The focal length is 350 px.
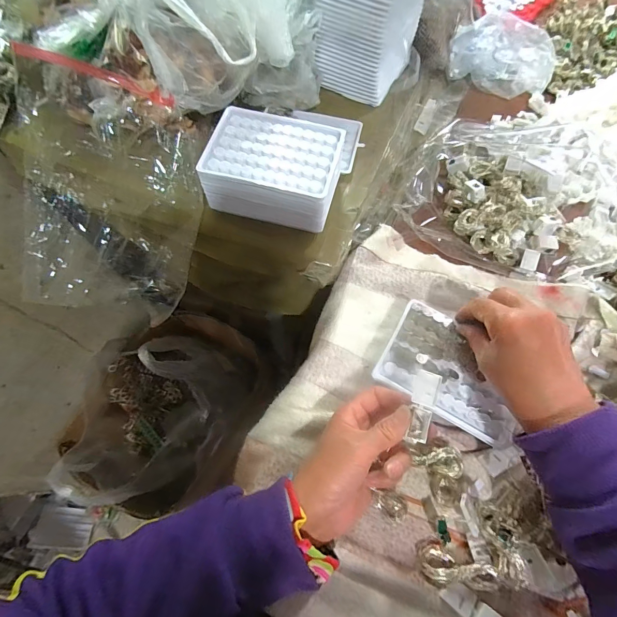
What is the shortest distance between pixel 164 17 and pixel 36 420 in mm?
726

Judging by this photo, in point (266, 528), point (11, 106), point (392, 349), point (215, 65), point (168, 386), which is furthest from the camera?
point (168, 386)

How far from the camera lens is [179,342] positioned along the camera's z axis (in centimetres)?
79.4

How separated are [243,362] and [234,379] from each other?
0.054 metres

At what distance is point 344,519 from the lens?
0.892 feet

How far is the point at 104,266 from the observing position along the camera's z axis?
1.390 feet

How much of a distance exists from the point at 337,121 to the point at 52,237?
384 millimetres

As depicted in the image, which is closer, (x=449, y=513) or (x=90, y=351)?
(x=449, y=513)

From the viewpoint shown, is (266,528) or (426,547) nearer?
(266,528)

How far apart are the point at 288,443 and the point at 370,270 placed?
0.675ft

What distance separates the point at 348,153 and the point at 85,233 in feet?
1.092

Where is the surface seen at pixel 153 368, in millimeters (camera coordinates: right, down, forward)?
(-270, 105, 613)

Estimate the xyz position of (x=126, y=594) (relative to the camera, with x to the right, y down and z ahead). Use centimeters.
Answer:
(-12.5, 19.6, 24.0)

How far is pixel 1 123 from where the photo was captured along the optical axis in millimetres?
438

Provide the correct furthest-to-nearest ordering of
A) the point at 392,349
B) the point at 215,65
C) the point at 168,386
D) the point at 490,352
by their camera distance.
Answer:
the point at 168,386
the point at 215,65
the point at 392,349
the point at 490,352

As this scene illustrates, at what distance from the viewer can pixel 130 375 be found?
0.817 metres

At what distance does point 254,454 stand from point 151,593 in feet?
0.407

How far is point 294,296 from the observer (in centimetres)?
48.6

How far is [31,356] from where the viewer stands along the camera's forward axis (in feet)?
2.002

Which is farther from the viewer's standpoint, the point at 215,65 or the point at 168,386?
the point at 168,386

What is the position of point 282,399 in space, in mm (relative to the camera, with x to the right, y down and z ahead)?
(-26, 92, 355)

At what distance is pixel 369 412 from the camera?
307 millimetres

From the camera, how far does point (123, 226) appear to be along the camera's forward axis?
1.329 ft
